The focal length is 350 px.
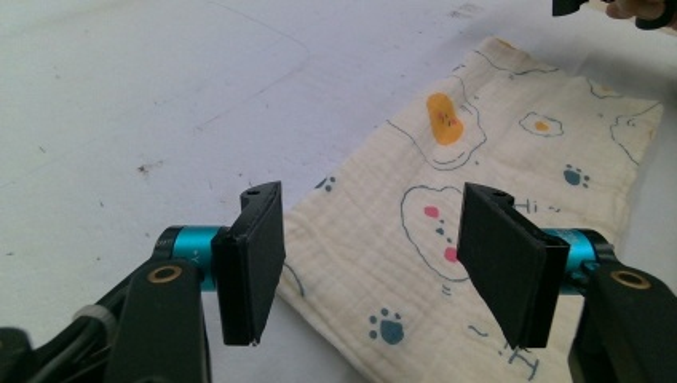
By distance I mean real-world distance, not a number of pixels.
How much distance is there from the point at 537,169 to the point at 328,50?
0.602ft

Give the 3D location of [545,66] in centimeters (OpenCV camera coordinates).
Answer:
(18.6, -11.3, 31.0)

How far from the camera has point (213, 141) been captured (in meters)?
0.21

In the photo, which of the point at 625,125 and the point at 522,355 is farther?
the point at 625,125

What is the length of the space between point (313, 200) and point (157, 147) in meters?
0.10

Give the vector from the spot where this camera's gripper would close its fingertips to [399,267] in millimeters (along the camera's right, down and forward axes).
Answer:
(20, 29, 53)

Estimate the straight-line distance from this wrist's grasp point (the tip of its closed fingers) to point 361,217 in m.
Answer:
0.07

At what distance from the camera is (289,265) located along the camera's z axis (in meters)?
0.16

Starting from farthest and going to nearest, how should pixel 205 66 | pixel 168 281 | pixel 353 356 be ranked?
1. pixel 205 66
2. pixel 353 356
3. pixel 168 281

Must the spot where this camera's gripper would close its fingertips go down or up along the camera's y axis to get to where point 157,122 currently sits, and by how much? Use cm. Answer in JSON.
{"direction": "up", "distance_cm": 5.0}

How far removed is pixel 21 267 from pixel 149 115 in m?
0.11

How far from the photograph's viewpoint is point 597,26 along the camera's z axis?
379 mm

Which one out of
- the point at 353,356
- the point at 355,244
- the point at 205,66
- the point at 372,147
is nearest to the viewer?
the point at 353,356

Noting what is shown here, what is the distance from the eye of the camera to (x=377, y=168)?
20.3 cm

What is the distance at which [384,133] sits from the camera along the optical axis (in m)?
0.21

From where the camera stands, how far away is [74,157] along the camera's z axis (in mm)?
188

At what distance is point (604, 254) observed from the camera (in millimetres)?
73

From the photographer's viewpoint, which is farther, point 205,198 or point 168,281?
point 205,198

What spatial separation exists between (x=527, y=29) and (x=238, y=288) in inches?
15.81

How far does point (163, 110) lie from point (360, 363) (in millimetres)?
188

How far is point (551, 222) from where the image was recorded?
19.4 centimetres

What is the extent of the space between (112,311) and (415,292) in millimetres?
126

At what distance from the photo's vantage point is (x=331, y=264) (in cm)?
16.4

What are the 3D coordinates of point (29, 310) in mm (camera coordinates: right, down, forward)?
(-123, 47, 137)

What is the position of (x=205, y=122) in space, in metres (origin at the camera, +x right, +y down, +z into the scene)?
(-0.084, -0.044, 0.217)

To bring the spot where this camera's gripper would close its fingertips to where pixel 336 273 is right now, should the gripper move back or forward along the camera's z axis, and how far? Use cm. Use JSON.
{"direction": "forward", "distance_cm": 4.8}
